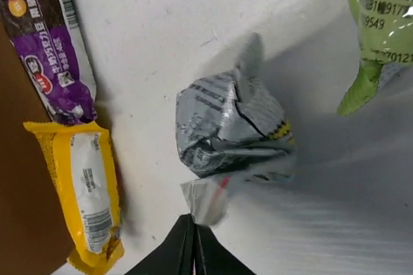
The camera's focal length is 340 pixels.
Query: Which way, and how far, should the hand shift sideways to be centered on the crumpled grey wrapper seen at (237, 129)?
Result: 1.4 centimetres to the right
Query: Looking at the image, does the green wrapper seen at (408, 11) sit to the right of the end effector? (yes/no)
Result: yes
